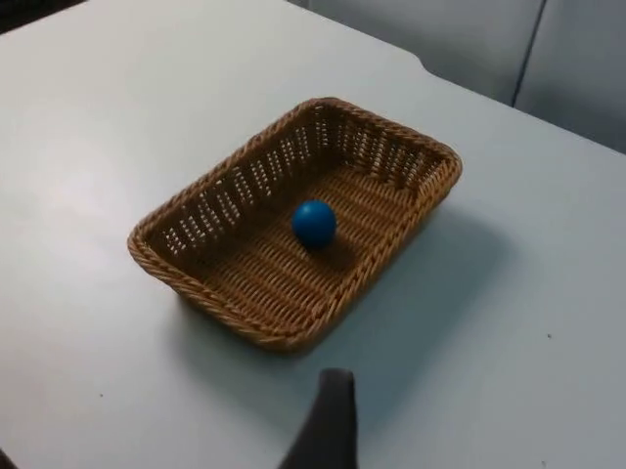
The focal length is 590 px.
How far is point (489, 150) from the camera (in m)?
0.713
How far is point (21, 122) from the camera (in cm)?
73.1
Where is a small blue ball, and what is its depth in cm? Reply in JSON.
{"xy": [314, 222], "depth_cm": 55.9}
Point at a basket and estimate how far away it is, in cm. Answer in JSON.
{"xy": [220, 243], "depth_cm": 58.7}
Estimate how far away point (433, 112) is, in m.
0.766
